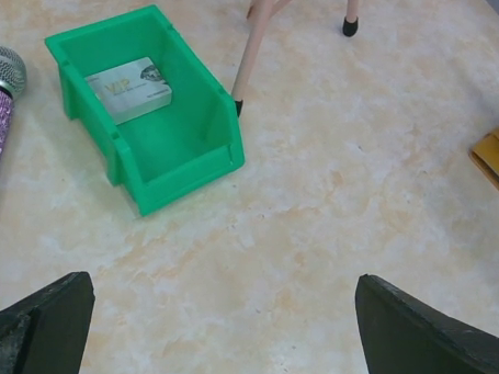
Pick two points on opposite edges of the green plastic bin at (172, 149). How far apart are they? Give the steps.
Real span ≈ 18.3 cm
Edges: (105, 20), (192, 190)
Span in the image = √((192 − 105)² + (190 − 20)²) = 191 px
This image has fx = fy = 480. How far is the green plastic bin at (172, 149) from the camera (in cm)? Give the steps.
Distance = focal length × real span ÷ span in the image = 480 × 18.3 ÷ 191 = 46.0 cm
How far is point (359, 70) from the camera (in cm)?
61.2
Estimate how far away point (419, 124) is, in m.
0.59
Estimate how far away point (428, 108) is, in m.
0.61
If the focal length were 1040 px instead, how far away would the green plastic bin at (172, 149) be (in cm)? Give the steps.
Distance = focal length × real span ÷ span in the image = 1040 × 18.3 ÷ 191 = 99.6 cm
